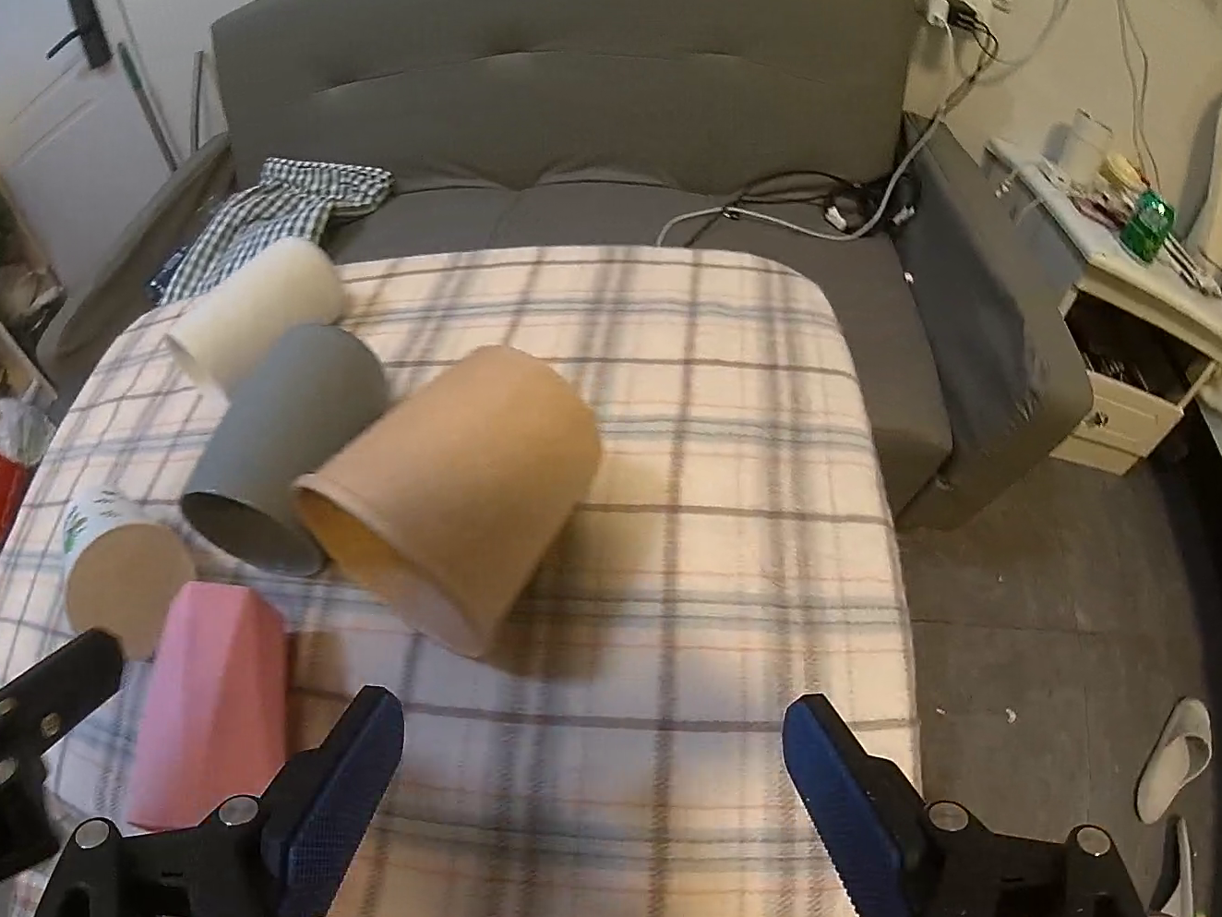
* **true width of the brown cup located at column 444, row 508:** 7.2 centimetres
* **less depth (the grey cup located at column 316, row 391 vs the brown cup located at column 444, row 508):** The brown cup
* **viewer distance to the white cup located at column 125, row 566:** 18.8 centimetres
* **the plaid table cloth located at column 593, row 812 depth value:** 18.7 centimetres
